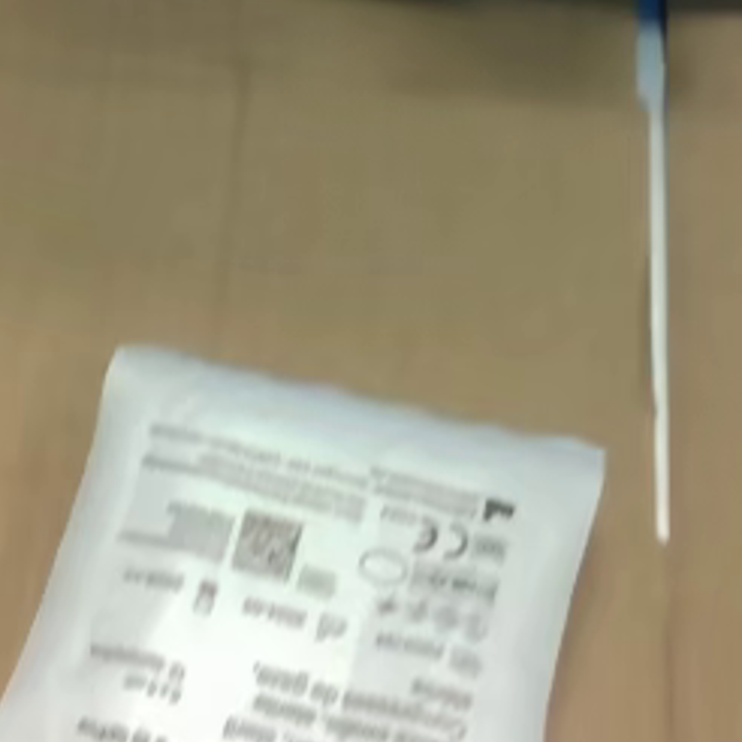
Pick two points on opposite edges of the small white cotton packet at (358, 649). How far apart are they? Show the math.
Physical span: about 7.0 cm
Endpoints: (47, 588), (553, 688)
Span in the image = sqrt((553 - 47)^2 + (688 - 588)^2) = 516 px
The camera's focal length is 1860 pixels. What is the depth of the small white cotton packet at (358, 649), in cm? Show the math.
Distance from the camera = focal length * physical span / span in the image = 1860 * 7.0 / 516 = 25.2 cm
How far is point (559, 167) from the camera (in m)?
0.32
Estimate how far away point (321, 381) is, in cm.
30.0
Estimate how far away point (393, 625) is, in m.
0.25
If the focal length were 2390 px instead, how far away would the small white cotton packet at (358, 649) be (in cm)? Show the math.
Distance from the camera = focal length * physical span / span in the image = 2390 * 7.0 / 516 = 32.4 cm
